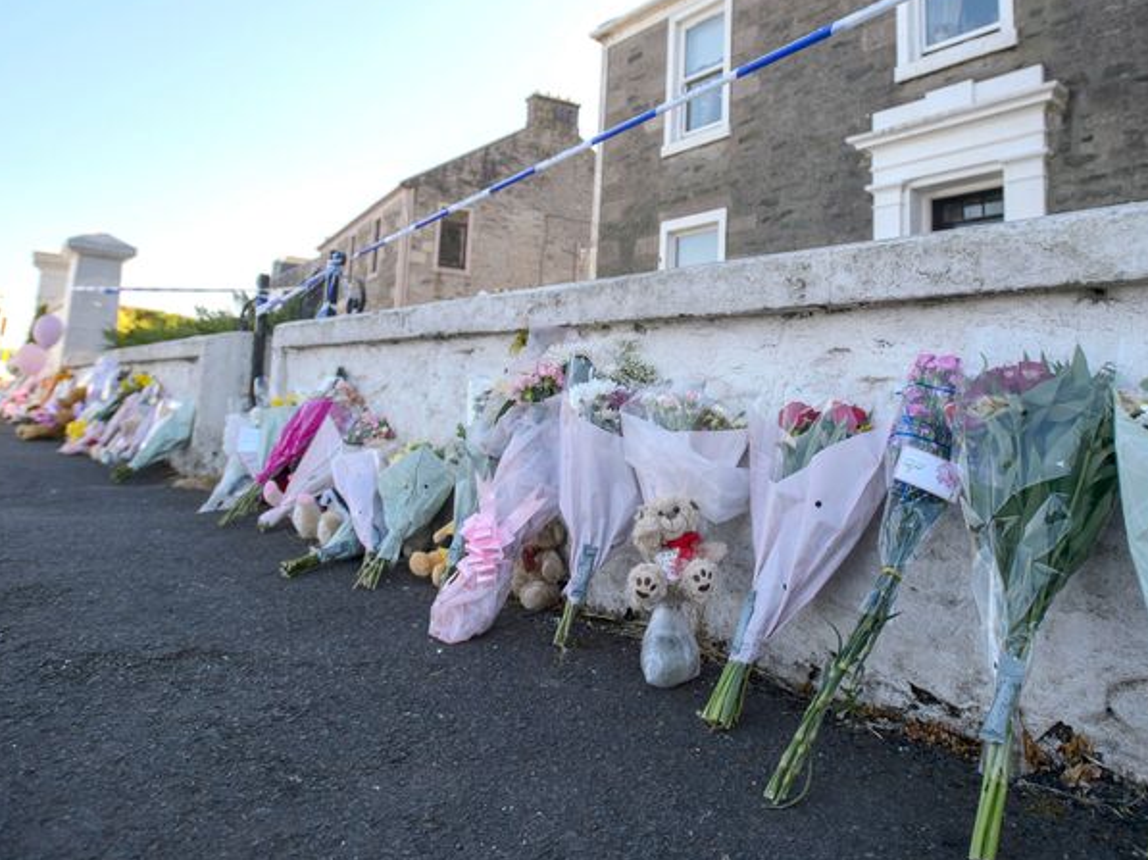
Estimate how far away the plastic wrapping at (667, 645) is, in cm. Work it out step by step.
Edge pixels: (670, 602), (670, 688)
Actual size ≈ 31.1 cm
Size in the image = 688 − 602 = 86 px
Focal length ≈ 720 px
Distance = focal length × actual size / size in the image = 720 × 31.1 / 86 = 260.4 cm
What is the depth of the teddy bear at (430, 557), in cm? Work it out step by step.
Edge pixels: (450, 520), (424, 580)
Actual size ≈ 34.5 cm
Size in the image = √((450 − 424)² + (580 − 520)²) = 65 px
Distance = focal length × actual size / size in the image = 720 × 34.5 / 65 = 382.2 cm
